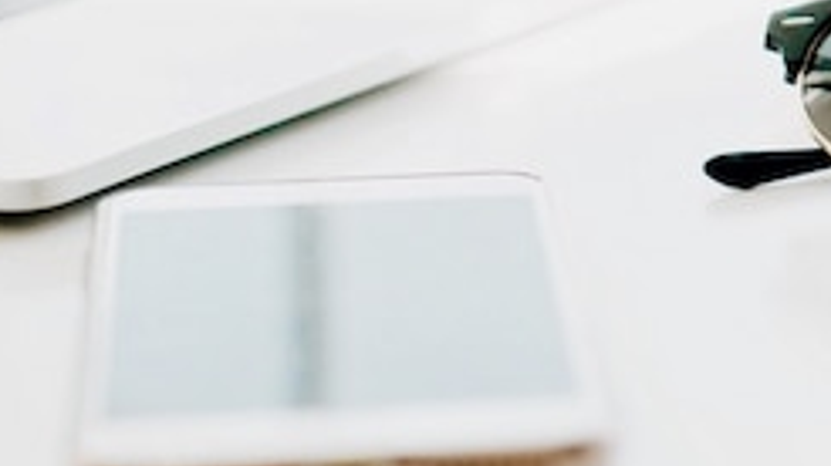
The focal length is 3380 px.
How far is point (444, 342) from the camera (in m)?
0.507
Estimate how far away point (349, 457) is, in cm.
47.8
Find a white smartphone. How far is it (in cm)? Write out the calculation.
Position in the image: (329, 342)
Opposite edges: (92, 349), (579, 342)
Size in pixels = sqrt((579 - 92)**2 + (349 - 342)**2) = 487 px
True size ~ 7.3 cm
Depth = focal length * true size / size in pixels = 3380 * 7.3 / 487 = 50.7 cm
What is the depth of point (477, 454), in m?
0.482
